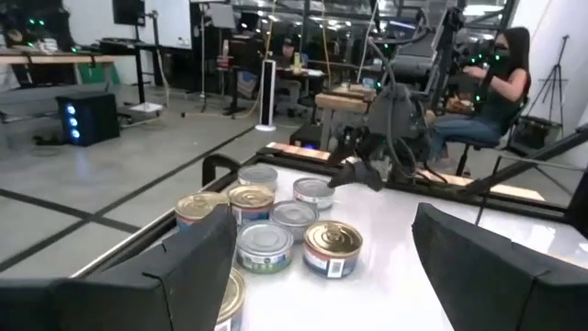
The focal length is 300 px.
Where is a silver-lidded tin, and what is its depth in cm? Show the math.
Pixel: (258, 174)
Edge pixels: (238, 171), (276, 179)
Size in pixels = √((276 − 238)² + (179 − 171)²) = 39 px
True size ≈ 8.7 cm
Distance from the camera = focal length × true size ÷ size in pixels = 300 × 8.7 ÷ 39 = 66.9 cm
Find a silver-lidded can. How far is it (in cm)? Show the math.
Pixel: (313, 192)
Edge pixels: (294, 192), (333, 195)
Size in pixels = √((333 − 294)² + (195 − 192)²) = 39 px
True size ≈ 8.0 cm
Distance from the camera = focal length × true size ÷ size in pixels = 300 × 8.0 ÷ 39 = 61.5 cm
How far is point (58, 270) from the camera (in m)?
1.416
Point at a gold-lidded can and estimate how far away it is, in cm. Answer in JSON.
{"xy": [195, 206], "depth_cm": 47.7}
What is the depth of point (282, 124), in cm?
431.0
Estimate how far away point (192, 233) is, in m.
0.080
